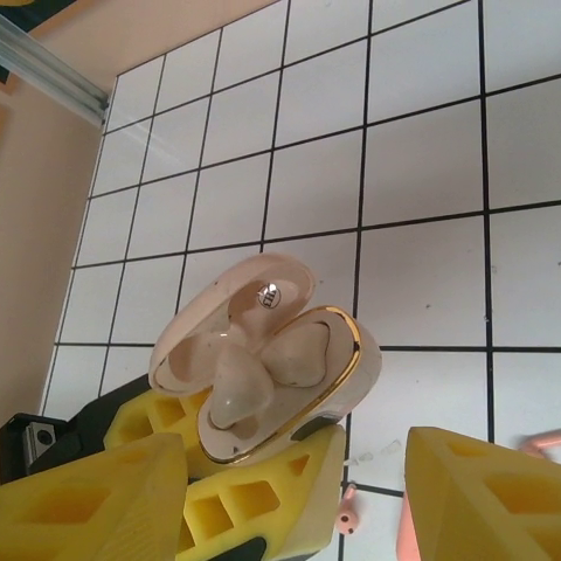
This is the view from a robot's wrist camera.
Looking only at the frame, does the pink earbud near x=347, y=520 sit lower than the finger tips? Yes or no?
Yes.
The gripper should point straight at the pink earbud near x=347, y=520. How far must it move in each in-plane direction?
Right 1.7 in and down 8.7 in.
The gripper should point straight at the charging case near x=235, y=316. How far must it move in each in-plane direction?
Left 0.6 in and up 0.6 in.
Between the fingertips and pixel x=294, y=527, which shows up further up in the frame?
The fingertips.
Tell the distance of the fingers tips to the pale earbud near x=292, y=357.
About 1.1 in.
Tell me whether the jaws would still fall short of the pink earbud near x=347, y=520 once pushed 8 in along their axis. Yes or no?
No.
